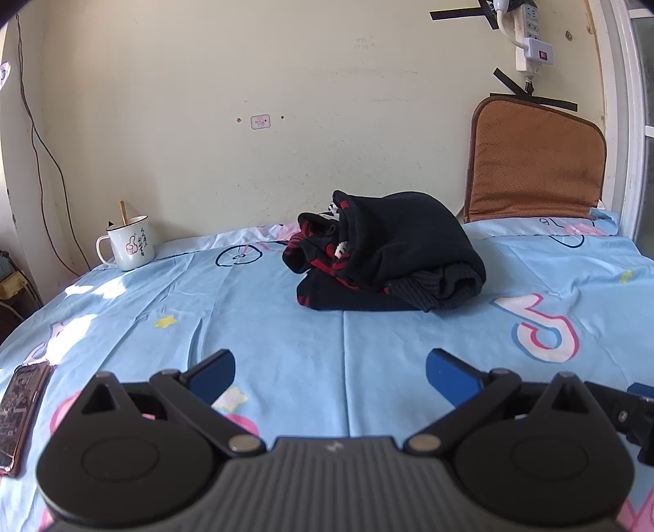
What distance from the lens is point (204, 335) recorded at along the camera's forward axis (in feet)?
0.914

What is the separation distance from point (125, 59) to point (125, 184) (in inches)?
10.71

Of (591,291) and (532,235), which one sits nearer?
(591,291)

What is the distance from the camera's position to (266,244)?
0.501m

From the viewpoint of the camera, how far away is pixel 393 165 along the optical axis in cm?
49.5

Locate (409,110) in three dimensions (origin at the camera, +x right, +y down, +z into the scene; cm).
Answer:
(12.8, -29.0, 44.8)

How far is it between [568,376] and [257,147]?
52.8cm

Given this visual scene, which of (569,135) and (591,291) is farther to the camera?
(569,135)

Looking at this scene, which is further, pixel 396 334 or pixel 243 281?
pixel 243 281

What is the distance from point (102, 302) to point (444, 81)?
2.162 ft

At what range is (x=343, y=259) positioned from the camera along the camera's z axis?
0.930 feet

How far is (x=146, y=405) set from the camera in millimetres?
81

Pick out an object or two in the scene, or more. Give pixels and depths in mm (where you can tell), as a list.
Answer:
- white mug (128, 244): 459 mm
- phone (21, 409)
- bundled black-and-red garment (388, 254): 292 mm
- blue cartoon-print sheet (266, 327): 287 mm

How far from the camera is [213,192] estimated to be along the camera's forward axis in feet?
1.697

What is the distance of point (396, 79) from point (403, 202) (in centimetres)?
24.7

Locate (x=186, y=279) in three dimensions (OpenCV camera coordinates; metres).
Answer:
(-0.213, -0.003, 0.402)

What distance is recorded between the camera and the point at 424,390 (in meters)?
0.201

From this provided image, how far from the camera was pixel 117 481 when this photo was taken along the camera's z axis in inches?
1.52
